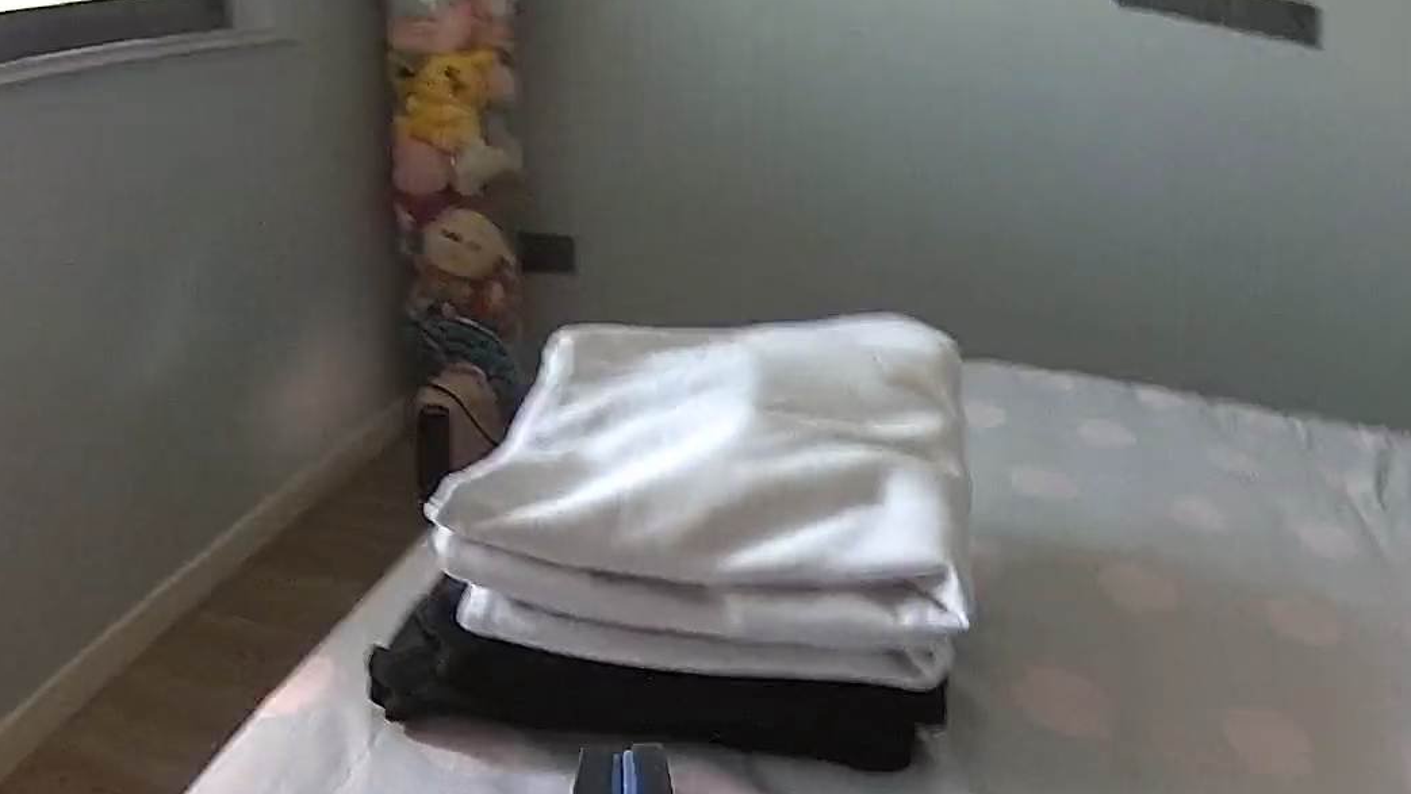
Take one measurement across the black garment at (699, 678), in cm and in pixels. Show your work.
Actual size ≈ 32.3 cm
Endpoints: (383, 646), (944, 704)
Size in pixels = √((944 - 383)² + (704 - 646)²) = 564 px
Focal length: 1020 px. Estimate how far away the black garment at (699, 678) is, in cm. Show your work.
Distance from the camera = focal length × actual size / size in pixels = 1020 × 32.3 / 564 = 58.4 cm
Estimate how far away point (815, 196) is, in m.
1.82
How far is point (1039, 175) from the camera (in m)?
1.66
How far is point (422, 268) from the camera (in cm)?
191.6
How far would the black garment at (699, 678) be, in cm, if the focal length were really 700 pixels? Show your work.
Distance from the camera = focal length × actual size / size in pixels = 700 × 32.3 / 564 = 40.1 cm
